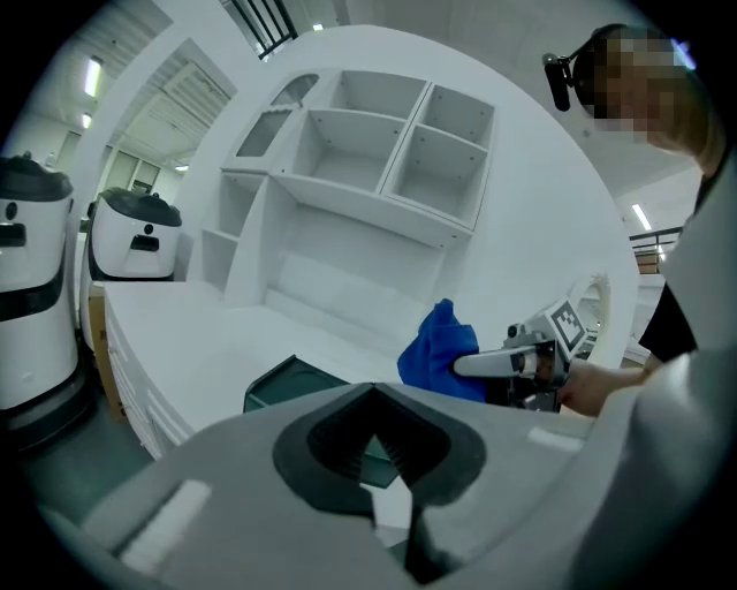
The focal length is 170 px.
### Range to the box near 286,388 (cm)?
24.8cm

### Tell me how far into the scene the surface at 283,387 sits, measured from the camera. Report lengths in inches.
9.8in

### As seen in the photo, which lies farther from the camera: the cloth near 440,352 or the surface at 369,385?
The cloth near 440,352

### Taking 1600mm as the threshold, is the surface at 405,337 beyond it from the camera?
No

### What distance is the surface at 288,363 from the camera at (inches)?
11.9in

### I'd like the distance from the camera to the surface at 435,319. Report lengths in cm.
18.8cm

